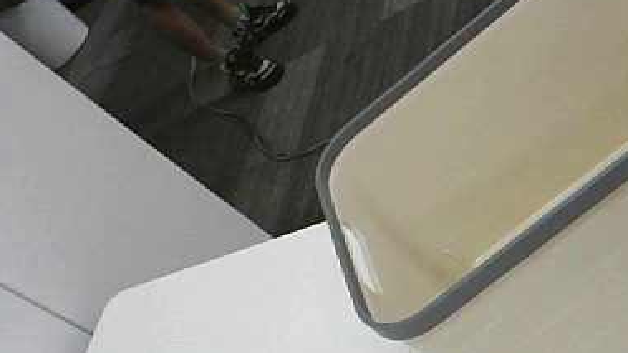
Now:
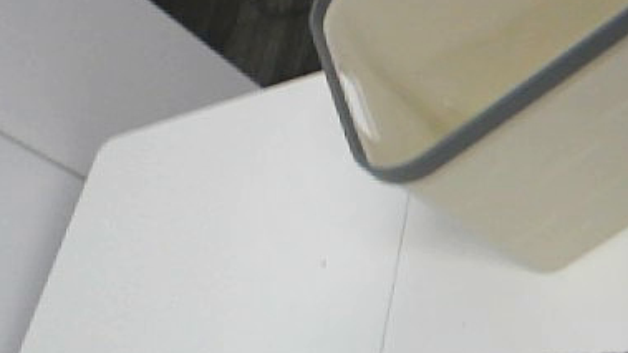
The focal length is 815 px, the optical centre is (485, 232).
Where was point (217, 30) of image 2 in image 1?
[225, 174]
